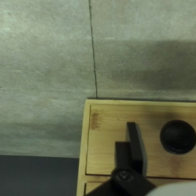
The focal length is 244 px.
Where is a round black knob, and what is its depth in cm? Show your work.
Location: (178, 136)
Endpoints: (178, 120), (178, 154)
Size in pixels = 154 - 120 = 34 px
True size ≈ 3.0 cm
Distance from the camera = focal length · true size / size in pixels = 244 · 3.0 / 34 = 21.5 cm
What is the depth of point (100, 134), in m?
0.226
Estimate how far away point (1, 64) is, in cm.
20.1
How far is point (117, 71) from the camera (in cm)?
20.3
